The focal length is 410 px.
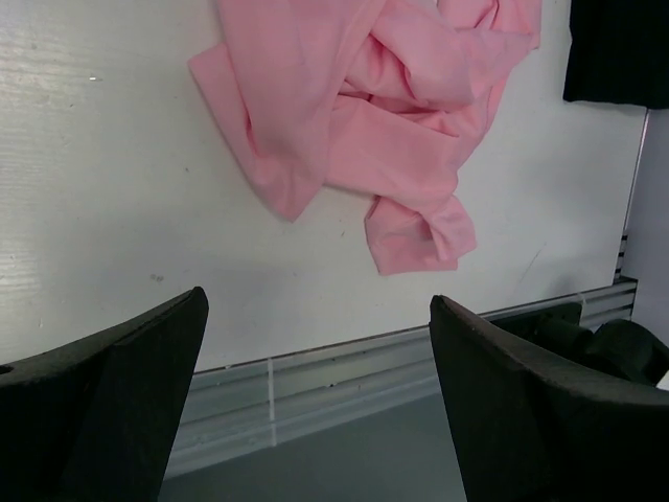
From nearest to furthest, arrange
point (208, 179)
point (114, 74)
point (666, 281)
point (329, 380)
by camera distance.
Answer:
1. point (114, 74)
2. point (208, 179)
3. point (329, 380)
4. point (666, 281)

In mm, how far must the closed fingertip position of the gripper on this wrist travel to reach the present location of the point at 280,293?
219

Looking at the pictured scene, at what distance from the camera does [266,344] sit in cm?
36.8

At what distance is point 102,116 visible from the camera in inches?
10.53

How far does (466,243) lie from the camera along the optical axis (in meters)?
0.390

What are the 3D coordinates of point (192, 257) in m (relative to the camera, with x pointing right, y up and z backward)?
(-0.109, -0.003, -0.318)

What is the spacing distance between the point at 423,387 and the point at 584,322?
34.6cm

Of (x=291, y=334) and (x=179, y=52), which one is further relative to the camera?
(x=291, y=334)

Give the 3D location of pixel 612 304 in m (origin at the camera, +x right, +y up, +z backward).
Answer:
(0.477, -0.087, -0.692)

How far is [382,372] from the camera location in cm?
44.9

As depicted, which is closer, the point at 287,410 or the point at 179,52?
the point at 179,52

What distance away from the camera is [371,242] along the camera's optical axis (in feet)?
1.309

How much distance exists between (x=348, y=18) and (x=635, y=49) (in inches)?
16.39

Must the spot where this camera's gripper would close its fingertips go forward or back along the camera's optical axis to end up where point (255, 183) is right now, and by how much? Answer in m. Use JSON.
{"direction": "forward", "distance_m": 0.164}

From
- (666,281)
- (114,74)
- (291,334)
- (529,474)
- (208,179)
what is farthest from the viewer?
(666,281)

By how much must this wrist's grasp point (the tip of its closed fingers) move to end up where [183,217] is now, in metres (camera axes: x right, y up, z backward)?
(-0.107, 0.045, -0.158)

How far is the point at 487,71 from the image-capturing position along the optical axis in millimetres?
383

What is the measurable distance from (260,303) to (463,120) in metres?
0.263

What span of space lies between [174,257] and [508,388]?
27.7cm

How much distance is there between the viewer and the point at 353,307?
16.16 inches

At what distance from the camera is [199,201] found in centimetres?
31.1

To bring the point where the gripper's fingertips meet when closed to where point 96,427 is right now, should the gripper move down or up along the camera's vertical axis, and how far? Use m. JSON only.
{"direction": "down", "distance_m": 0.018}

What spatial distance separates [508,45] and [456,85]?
10.7cm

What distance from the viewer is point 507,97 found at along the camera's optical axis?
18.00 inches

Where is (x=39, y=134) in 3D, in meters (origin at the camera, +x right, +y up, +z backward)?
(-0.183, 0.074, -0.253)

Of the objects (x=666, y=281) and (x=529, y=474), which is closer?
(x=529, y=474)

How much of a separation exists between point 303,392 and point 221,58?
30.0 centimetres
